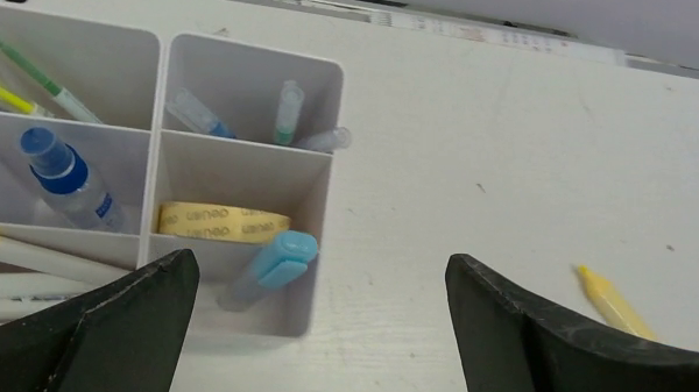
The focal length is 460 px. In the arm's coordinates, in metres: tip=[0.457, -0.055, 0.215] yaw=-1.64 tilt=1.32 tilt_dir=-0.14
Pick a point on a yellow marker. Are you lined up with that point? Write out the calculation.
Yellow marker: pixel (613, 306)
Going straight down, the gripper lands at: (261, 339)
Gap right in the picture ≈ 0.297 m
Gap up in the picture ≈ 0.041 m
Picture right, in the arm's axes = (cos(yaw), sin(yaw)) = (cos(-1.64), sin(-1.64)) = (-0.069, -0.998)
Picture up, in the arm's axes = (-sin(yaw), cos(yaw)) = (0.998, -0.069)
Move = gap right · picture right + gap up · picture up = 0.297 · (-0.069, -0.998) + 0.041 · (0.998, -0.069) = (0.020, -0.299) m
Target = tip + move = (0.457, -0.055) + (0.020, -0.299) = (0.477, -0.354) m
Length of the move = √(0.020² + (-0.299)²) = 0.300 m
Lined up (within 0.02 m)? 0.300 ≥ 0.02, so no
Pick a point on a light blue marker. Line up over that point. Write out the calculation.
Light blue marker: pixel (283, 259)
Going straight down, the gripper lands at: (261, 339)
Gap right in the picture ≈ 0.001 m
Gap up in the picture ≈ 0.029 m
Picture right, in the arm's axes = (cos(yaw), sin(yaw)) = (cos(-1.64), sin(-1.64)) = (-0.069, -0.998)
Picture up, in the arm's axes = (-sin(yaw), cos(yaw)) = (0.998, -0.069)
Move = gap right · picture right + gap up · picture up = 0.001 · (-0.069, -0.998) + 0.029 · (0.998, -0.069) = (0.029, -0.003) m
Target = tip + move = (0.457, -0.055) + (0.029, -0.003) = (0.486, -0.058) m
Length of the move = √(0.029² + (-0.003)²) = 0.029 m
Lined up already (within 0.02 m)? 0.029 ≥ 0.02, so no
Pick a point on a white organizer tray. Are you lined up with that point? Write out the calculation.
White organizer tray: pixel (120, 70)
Going straight down, the gripper lands at: (261, 339)
Gap right in the picture ≈ -0.098 m
Gap up in the picture ≈ 0.129 m
Picture right, in the arm's axes = (cos(yaw), sin(yaw)) = (cos(-1.64), sin(-1.64)) = (-0.069, -0.998)
Picture up, in the arm's axes = (-sin(yaw), cos(yaw)) = (0.998, -0.069)
Move = gap right · picture right + gap up · picture up = -0.098 · (-0.069, -0.998) + 0.129 · (0.998, -0.069) = (0.136, 0.089) m
Target = tip + move = (0.457, -0.055) + (0.136, 0.089) = (0.593, 0.034) m
Length of the move = √(0.136² + 0.089²) = 0.163 m
Lined up (within 0.02 m)? 0.163 ≥ 0.02, so no
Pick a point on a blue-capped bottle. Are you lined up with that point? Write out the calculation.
Blue-capped bottle: pixel (77, 192)
Going straight down, the gripper lands at: (261, 339)
Gap right in the picture ≈ -0.108 m
Gap up in the picture ≈ 0.059 m
Picture right, in the arm's axes = (cos(yaw), sin(yaw)) = (cos(-1.64), sin(-1.64)) = (-0.069, -0.998)
Picture up, in the arm's axes = (-sin(yaw), cos(yaw)) = (0.998, -0.069)
Move = gap right · picture right + gap up · picture up = -0.108 · (-0.069, -0.998) + 0.059 · (0.998, -0.069) = (0.066, 0.104) m
Target = tip + move = (0.457, -0.055) + (0.066, 0.104) = (0.523, 0.049) m
Length of the move = √(0.066² + 0.104²) = 0.123 m
Lined up (within 0.02 m)? 0.123 ≥ 0.02, so no
